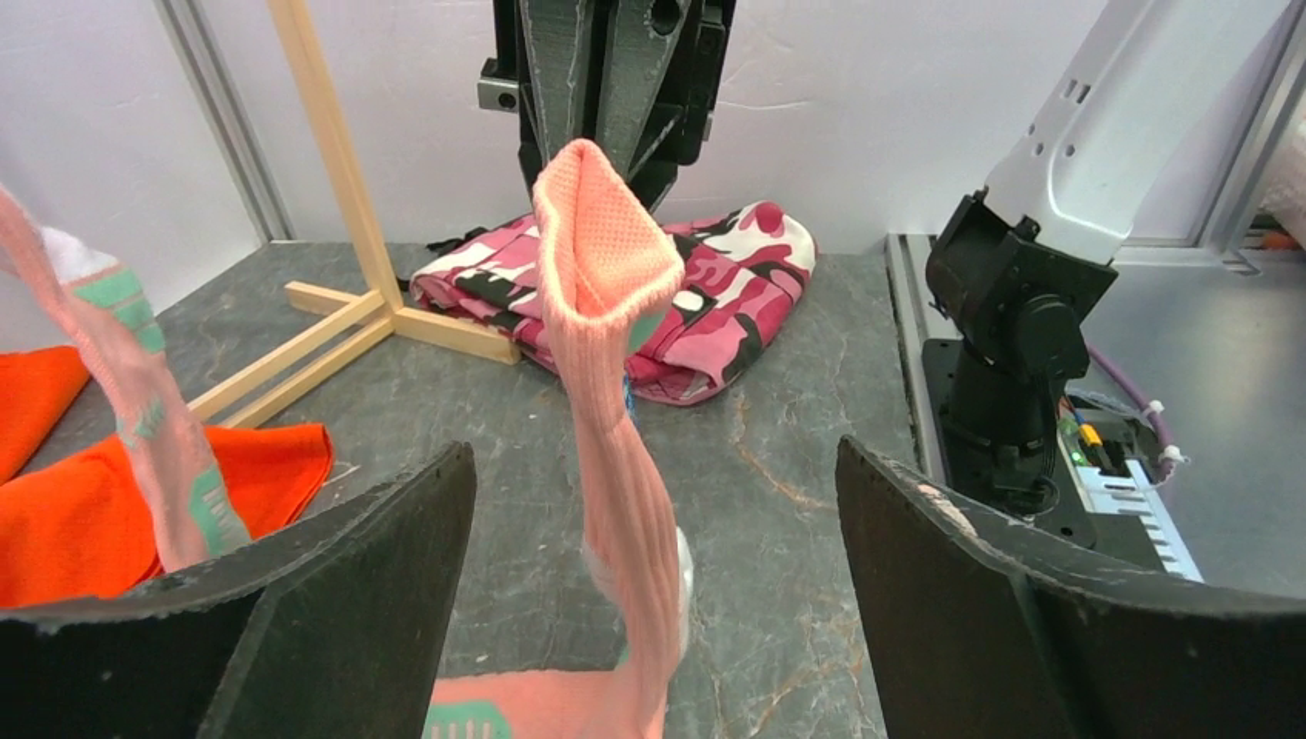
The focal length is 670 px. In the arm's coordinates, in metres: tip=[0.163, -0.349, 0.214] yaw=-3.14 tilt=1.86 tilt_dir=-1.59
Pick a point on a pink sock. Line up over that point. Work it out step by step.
Pink sock: pixel (83, 284)
Spot straight below the gripper: (654, 455)
Gap right in the picture ≈ -0.245 m
Gap up in the picture ≈ 0.140 m
Picture right, in the arm's axes = (cos(yaw), sin(yaw)) = (cos(-3.14), sin(-3.14)) = (-1.000, -0.002)
Picture up, in the arm's axes = (-sin(yaw), cos(yaw)) = (0.002, -1.000)
Move = gap right × picture right + gap up × picture up = -0.245 × (-1.000, -0.002) + 0.140 × (0.002, -1.000) = (0.245, -0.140) m
Goal = tip + move = (0.163, -0.349) + (0.245, -0.140) = (0.408, -0.489) m
Length of the move = √(0.245² + (-0.140)²) = 0.282 m
Lined up before the move (within 0.02 m)? 0.282 ≥ 0.02, so no
